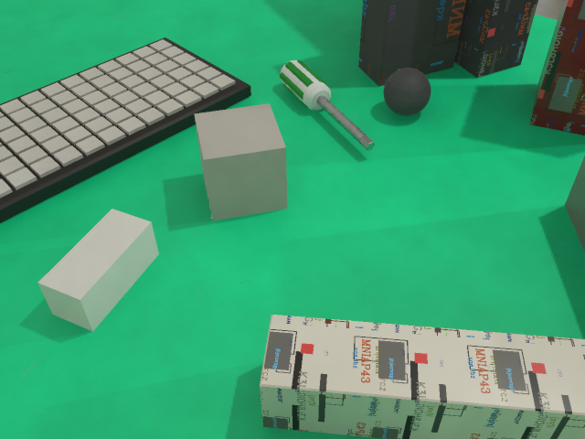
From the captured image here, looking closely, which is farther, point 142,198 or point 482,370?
point 142,198

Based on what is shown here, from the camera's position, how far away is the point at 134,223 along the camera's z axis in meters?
0.38

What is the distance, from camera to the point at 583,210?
403 mm

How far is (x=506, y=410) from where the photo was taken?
275 millimetres

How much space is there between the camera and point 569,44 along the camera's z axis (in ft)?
1.48

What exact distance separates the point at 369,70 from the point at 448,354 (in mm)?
336

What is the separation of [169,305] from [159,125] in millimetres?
177

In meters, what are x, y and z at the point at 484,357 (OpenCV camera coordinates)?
(0.094, 0.067, 0.294)

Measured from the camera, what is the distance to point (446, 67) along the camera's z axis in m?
0.57

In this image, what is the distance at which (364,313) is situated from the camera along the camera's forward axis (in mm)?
366

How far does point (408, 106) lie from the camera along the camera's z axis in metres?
0.50

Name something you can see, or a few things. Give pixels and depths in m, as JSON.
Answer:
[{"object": "cube", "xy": [242, 161], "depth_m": 0.397}, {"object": "ball", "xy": [407, 91], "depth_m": 0.491}]

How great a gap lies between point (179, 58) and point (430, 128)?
0.794 ft

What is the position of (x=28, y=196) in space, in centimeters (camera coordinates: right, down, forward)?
(-19.0, -1.7, 43.1)

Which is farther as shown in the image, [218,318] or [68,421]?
[218,318]

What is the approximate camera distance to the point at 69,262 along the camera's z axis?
14.13 inches

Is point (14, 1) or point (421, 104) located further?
point (14, 1)

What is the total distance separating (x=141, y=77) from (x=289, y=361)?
0.35 meters
